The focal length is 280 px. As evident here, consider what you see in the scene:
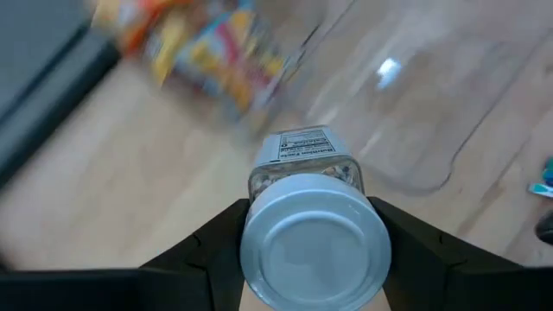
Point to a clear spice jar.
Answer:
[308, 187]

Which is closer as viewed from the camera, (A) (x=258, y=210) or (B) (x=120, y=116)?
(A) (x=258, y=210)

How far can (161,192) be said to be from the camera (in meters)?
0.36

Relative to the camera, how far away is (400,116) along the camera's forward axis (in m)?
0.34

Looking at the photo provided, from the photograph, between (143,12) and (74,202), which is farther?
(74,202)

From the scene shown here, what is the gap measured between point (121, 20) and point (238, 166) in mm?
202

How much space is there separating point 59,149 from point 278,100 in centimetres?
31.6

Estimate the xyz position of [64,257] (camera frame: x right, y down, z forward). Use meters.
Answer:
(-0.279, 0.129, 0.360)

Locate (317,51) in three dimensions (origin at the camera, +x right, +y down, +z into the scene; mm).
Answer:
(51, -142, 370)

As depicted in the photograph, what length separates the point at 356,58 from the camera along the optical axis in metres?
0.36

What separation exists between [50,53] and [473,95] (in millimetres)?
572

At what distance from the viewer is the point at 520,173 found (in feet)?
1.03

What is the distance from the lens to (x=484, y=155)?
32.2 cm

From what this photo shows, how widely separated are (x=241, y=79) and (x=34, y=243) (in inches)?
13.85

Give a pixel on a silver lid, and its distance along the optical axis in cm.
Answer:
(314, 244), 7.6 cm

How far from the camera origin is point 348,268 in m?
0.08

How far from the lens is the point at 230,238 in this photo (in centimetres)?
7.5

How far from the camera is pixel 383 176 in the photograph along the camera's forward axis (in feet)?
1.09

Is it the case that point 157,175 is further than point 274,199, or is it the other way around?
point 157,175
